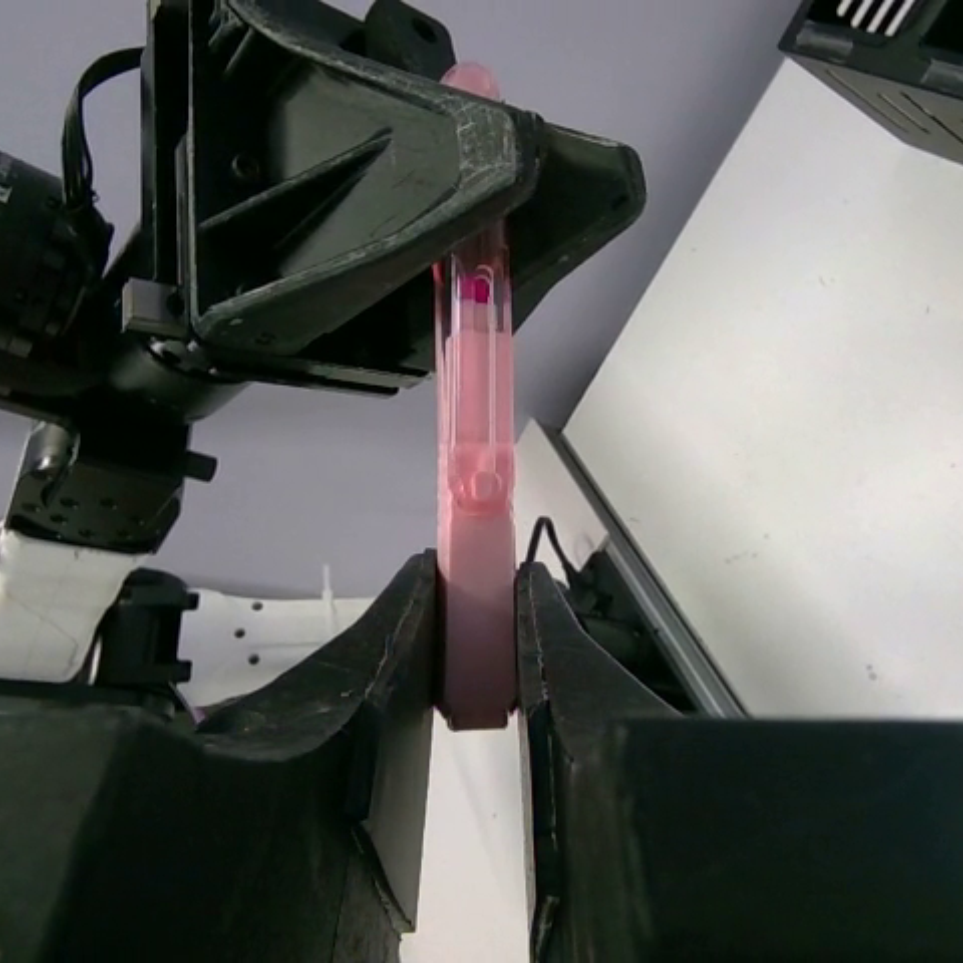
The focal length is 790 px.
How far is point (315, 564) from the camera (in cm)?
83.5
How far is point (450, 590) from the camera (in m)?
0.126
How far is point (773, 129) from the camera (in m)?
0.626
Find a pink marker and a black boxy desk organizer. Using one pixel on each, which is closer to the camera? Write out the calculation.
Pink marker: at (474, 285), depth ~ 14.1 cm
Black boxy desk organizer: at (931, 69), depth ~ 35.7 cm
Depths: 14.1 < 35.7
Answer: pink marker
